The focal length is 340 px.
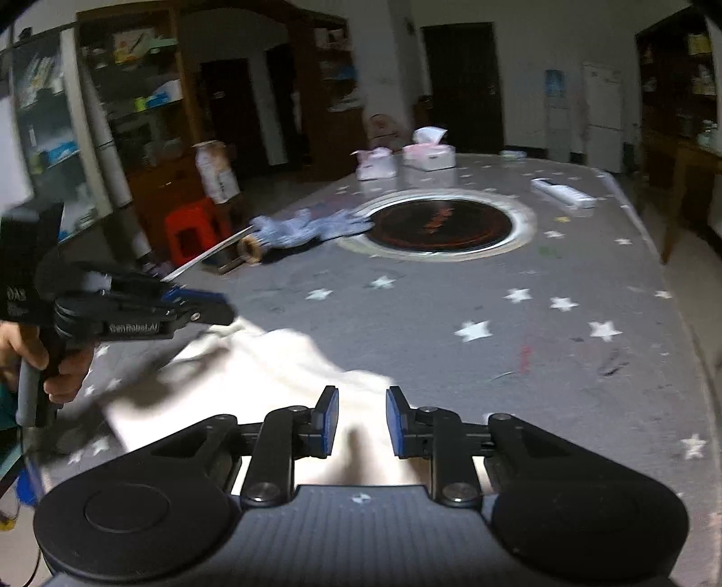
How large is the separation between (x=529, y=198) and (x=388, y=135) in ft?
12.536

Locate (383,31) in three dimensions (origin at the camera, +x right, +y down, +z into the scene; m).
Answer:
(0.281, -3.463, 3.045)

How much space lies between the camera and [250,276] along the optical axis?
16.74 inches

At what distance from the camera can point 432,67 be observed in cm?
373.4

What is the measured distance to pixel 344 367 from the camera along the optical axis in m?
0.262

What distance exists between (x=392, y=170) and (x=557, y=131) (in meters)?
4.225

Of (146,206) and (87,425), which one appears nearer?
(87,425)

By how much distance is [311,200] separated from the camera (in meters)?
0.692

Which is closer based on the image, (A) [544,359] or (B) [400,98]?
(A) [544,359]

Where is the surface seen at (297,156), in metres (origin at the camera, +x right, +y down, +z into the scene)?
(-0.860, -2.117, 4.152)

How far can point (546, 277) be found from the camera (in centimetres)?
32.2

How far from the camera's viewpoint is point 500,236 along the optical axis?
42.2 centimetres

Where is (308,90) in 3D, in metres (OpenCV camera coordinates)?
(-0.606, -2.556, 3.220)

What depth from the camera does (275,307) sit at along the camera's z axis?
0.350 meters

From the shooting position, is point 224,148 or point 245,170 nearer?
point 224,148

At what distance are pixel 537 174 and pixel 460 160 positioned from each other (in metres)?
0.240

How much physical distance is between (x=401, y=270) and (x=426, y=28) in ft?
16.574

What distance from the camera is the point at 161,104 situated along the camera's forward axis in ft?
5.643

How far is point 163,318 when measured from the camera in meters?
0.192

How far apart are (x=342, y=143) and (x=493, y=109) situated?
7.256ft

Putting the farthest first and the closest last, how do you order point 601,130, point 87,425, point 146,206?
1. point 601,130
2. point 146,206
3. point 87,425

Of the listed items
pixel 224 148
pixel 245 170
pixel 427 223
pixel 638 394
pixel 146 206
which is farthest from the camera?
pixel 245 170

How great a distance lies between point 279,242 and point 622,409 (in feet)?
1.411
